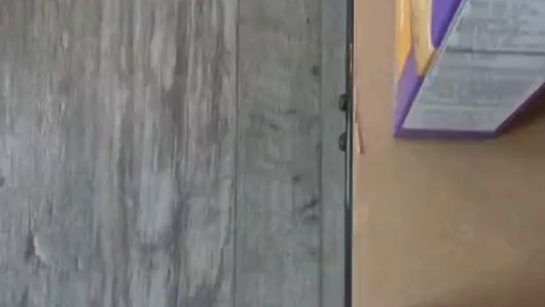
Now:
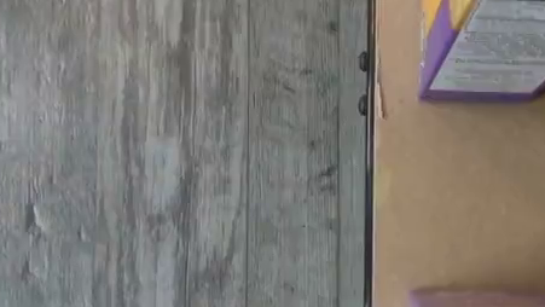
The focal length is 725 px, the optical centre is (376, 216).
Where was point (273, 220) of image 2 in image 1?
[260, 249]
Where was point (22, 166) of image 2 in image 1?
[23, 199]
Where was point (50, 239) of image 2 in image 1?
[48, 268]
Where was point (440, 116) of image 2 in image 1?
[413, 152]
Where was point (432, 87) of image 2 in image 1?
[404, 126]
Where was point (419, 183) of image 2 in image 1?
[394, 212]
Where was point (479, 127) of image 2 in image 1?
[448, 162]
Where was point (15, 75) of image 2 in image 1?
[18, 115]
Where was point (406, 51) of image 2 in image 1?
[382, 93]
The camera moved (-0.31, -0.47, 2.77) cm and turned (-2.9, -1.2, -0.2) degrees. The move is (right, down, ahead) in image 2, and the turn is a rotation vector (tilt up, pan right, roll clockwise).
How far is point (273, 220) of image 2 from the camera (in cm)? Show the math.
In image 1: (260, 249)
Lens distortion: small
Corrected for the turn = (260, 249) rotated by (2.9, 1.2, 0.2) degrees = (276, 212)
Disparity in y = 212 − 220 = -8 px, too small to triangulate
Depth by eye ≈ 37.6 cm
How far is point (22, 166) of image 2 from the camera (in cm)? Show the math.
In image 1: (23, 199)
Lens distortion: small
Corrected for the turn = (23, 199) rotated by (2.9, 1.2, 0.2) degrees = (41, 161)
Disparity in x = 41 − 22 = 19 px
Pixels from centre = 41 − 376 = -335 px
Depth = (focal length × move right − pixels from centre × move ahead) ÷ disparity = (725 × (-0.31) − (-335) × 2.77) ÷ 19 = (-224.75 − (-927.95)) ÷ 19 = 703.2 ÷ 19 = 37.0 cm
